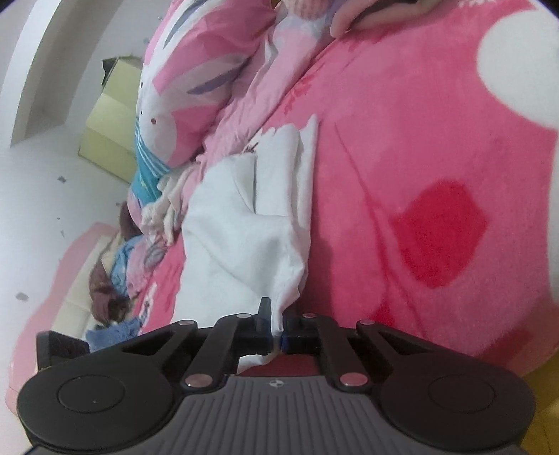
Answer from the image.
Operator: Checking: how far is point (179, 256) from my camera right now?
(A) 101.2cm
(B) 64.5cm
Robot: B
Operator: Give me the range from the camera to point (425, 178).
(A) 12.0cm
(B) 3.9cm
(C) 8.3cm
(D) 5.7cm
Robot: A
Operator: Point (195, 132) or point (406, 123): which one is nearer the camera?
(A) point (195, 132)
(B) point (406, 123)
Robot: B
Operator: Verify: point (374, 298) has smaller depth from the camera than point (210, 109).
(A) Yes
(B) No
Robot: A
